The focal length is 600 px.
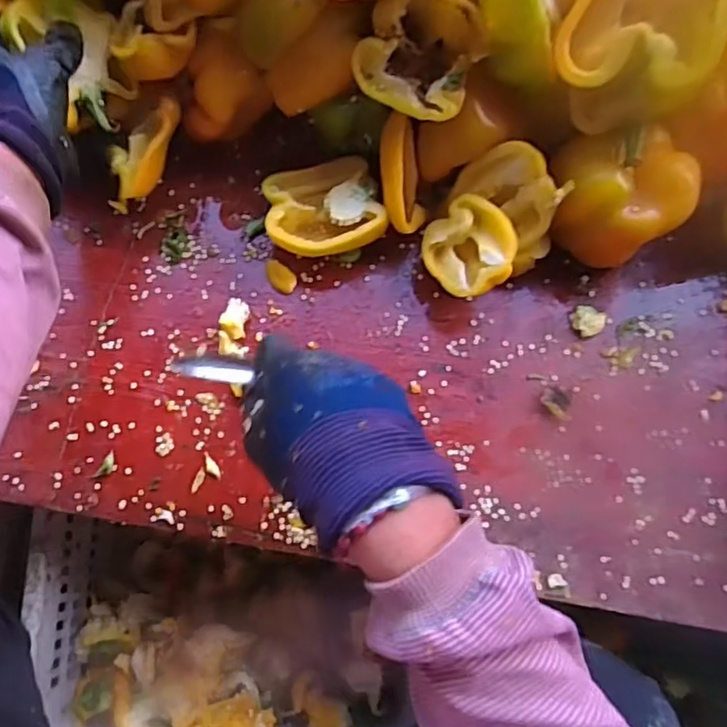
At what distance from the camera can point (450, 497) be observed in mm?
299

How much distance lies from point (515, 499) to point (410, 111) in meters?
0.289

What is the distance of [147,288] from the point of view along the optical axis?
1.594 ft

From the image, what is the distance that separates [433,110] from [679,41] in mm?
152

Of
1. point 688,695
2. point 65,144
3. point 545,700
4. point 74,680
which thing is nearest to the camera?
point 545,700

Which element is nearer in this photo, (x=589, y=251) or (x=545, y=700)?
(x=545, y=700)

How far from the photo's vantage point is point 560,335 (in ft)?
1.670

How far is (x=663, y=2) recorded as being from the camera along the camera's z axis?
0.444 meters

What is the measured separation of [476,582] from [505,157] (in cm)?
32.6

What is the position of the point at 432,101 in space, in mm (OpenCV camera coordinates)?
(41, -183, 459)

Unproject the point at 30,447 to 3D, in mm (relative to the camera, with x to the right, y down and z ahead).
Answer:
(-264, 67, 428)

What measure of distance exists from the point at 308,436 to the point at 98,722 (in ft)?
1.466

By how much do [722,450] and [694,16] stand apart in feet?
0.963

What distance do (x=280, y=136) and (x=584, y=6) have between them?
0.787 feet

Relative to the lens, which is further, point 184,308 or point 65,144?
point 184,308

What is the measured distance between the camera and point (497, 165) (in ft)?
1.588

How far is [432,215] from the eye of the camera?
0.523 metres

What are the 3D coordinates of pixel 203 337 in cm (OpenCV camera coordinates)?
(-13.5, -1.9, 47.8)

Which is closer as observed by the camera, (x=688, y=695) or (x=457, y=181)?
(x=457, y=181)

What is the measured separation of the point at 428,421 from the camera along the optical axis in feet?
1.561

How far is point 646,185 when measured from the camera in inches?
19.14

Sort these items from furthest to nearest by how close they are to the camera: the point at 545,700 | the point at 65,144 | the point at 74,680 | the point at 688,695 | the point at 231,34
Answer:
the point at 688,695 → the point at 74,680 → the point at 231,34 → the point at 65,144 → the point at 545,700

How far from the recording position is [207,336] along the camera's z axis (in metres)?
0.479
